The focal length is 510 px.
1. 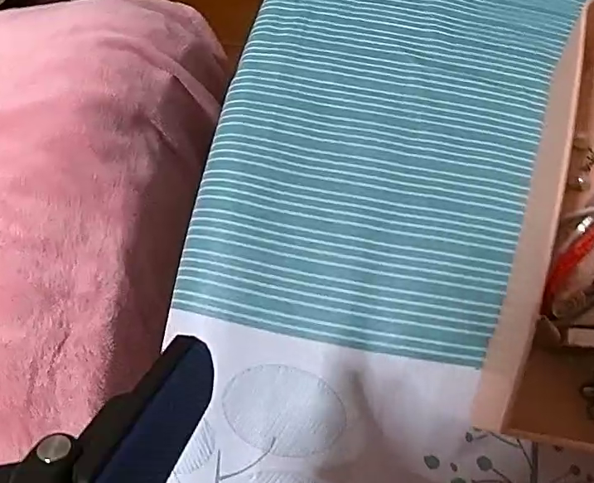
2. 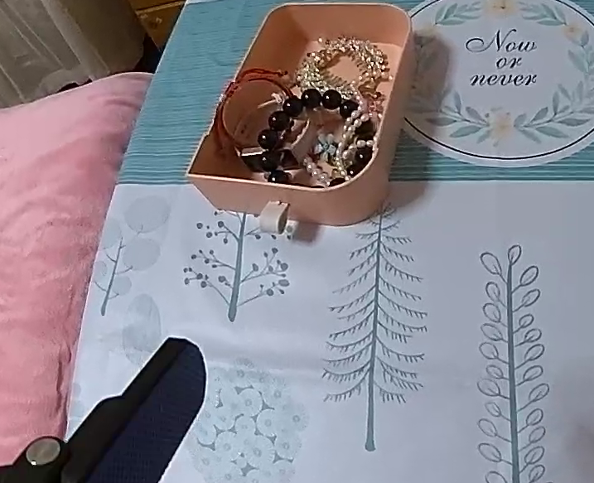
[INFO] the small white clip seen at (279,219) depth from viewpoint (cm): 33.1
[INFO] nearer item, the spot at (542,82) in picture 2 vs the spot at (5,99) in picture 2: spot at (542,82) in picture 2
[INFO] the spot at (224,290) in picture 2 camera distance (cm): 35.9
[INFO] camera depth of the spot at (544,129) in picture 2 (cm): 33.1
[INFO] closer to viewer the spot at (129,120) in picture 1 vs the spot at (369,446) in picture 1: spot at (369,446) in picture 1
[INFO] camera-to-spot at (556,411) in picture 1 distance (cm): 16.0
